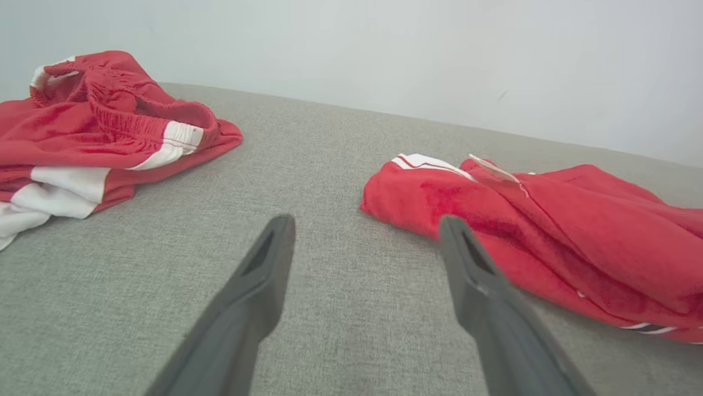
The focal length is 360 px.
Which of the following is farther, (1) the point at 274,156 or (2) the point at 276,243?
(1) the point at 274,156

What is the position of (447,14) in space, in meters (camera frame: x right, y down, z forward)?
(0.152, -0.289, 0.569)

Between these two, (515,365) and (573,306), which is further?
(573,306)

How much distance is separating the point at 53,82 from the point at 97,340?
247 mm

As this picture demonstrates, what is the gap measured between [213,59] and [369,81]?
0.269 m

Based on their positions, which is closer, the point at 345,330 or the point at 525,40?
the point at 345,330

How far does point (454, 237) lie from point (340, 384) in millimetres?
113

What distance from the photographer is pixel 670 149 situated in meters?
0.667

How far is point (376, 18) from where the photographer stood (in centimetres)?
57.6

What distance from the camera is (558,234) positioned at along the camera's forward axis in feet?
0.678

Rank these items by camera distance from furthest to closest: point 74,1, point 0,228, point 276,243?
point 74,1 > point 0,228 > point 276,243

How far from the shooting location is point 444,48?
1.950 feet

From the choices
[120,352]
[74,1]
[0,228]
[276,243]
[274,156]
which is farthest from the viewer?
[74,1]

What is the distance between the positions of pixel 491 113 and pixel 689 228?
478 mm

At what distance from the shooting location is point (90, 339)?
169mm

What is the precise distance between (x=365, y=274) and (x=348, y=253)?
0.019m

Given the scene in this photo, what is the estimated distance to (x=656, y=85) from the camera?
60.8cm

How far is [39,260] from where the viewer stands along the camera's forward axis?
0.653 feet

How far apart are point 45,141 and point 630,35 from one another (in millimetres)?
775

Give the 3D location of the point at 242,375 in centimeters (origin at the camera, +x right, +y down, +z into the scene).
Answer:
(-2.2, 3.6, 7.0)

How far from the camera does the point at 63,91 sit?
301 millimetres

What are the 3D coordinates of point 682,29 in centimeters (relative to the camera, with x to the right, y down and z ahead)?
(53.9, -27.6, 56.1)

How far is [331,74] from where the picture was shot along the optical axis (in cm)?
62.2
